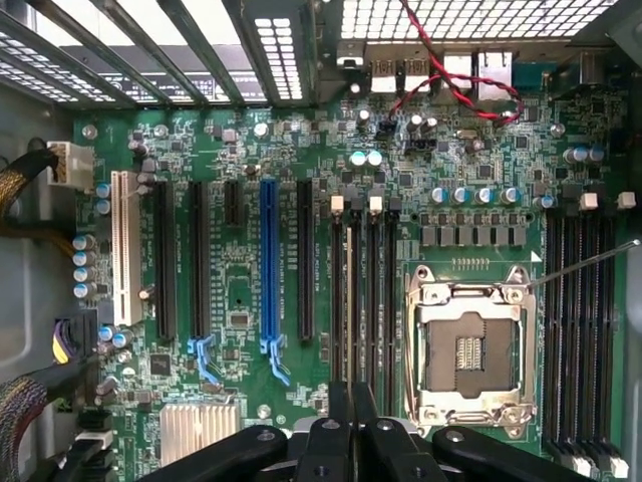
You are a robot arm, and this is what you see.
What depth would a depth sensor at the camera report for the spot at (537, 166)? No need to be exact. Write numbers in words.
Nine inches.

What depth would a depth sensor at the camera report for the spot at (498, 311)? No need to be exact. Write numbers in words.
Nine inches.

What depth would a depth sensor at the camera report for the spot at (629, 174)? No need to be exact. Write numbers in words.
Nine inches.

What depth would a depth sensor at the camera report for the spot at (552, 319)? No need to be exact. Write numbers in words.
Nine inches.

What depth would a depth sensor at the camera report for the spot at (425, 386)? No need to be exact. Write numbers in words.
Nine inches.

